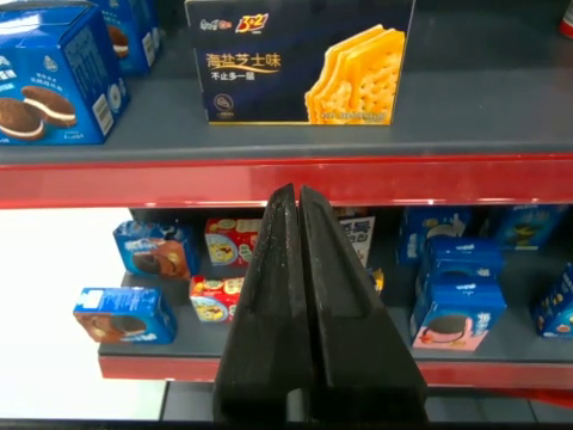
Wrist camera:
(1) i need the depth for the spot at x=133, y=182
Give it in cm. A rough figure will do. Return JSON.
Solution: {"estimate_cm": 22}
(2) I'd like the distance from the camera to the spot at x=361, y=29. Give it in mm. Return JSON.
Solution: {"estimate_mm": 218}
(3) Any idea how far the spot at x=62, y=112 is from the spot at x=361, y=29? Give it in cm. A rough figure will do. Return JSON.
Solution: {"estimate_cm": 17}
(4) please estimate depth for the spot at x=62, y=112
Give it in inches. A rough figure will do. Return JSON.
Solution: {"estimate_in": 8}
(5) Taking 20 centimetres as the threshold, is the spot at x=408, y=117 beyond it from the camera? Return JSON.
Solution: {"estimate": true}
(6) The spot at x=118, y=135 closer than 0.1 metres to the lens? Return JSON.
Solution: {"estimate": false}
